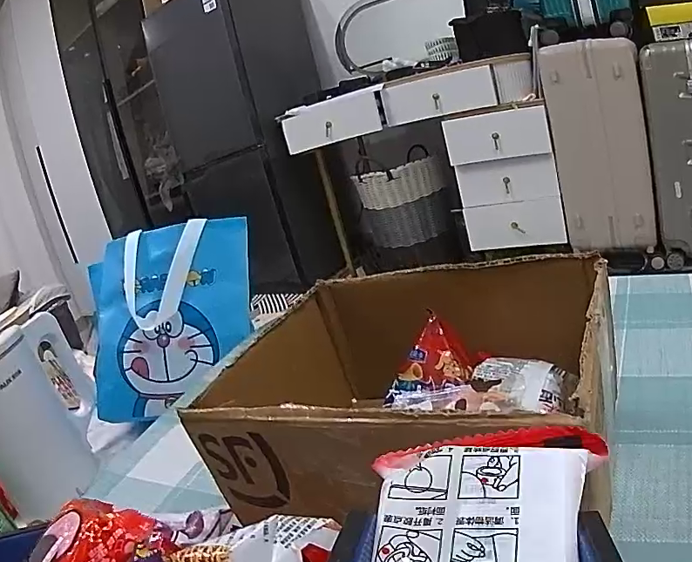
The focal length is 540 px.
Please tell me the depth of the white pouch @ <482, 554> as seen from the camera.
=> Roughly 0.10m.
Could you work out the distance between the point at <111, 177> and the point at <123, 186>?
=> Roughly 0.14m.
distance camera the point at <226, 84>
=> 2.27m or so.
